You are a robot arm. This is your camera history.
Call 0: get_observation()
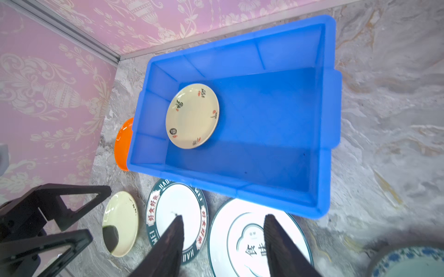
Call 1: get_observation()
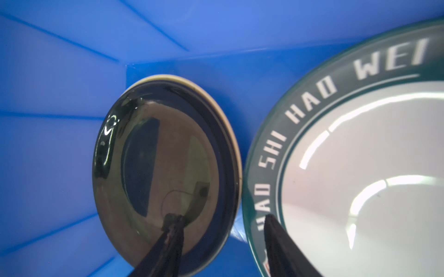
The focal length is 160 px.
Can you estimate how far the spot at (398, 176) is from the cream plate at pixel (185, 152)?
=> That's roughly 136 mm.
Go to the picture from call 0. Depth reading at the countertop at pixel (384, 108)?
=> It's roughly 239 mm from the lens.
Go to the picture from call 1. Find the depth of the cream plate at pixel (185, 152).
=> 128 mm or so.
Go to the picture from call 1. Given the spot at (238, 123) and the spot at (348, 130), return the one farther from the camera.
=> It would be the spot at (238, 123).
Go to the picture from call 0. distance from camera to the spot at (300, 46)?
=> 250 mm.
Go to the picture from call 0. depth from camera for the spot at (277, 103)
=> Estimated at 303 mm.
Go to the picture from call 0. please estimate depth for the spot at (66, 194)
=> 214 mm from the camera.
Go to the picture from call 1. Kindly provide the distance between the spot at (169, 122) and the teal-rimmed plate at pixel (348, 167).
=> About 130 mm, straight-line.
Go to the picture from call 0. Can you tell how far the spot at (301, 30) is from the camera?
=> 223 mm, roughly.
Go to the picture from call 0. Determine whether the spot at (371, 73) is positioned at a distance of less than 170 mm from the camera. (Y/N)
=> N
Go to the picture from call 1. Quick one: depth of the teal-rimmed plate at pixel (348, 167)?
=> Its depth is about 95 mm.
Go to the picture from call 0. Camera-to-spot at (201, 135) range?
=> The depth is 358 mm.
